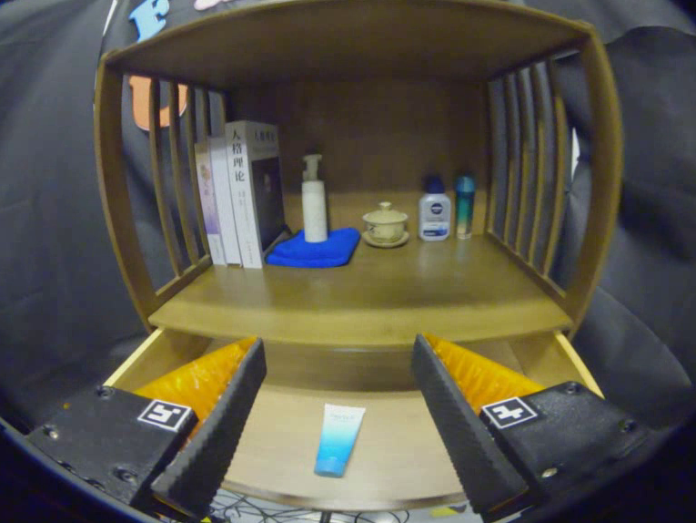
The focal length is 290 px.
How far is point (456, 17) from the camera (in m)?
0.222
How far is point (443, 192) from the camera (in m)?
0.532
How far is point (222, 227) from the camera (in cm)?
45.9
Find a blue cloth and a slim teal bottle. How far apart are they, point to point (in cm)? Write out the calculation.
Blue cloth: at (295, 253), depth ≈ 48.1 cm
Slim teal bottle: at (465, 185), depth ≈ 52.5 cm
Difference across the image ≈ 34.5 cm
Depth difference = 52.5 - 48.1 = 4.4 cm
Total distance = sqrt(difference across the image^2 + depth difference^2) = sqrt(34.5^2 + 4.4^2) = 34.8 cm
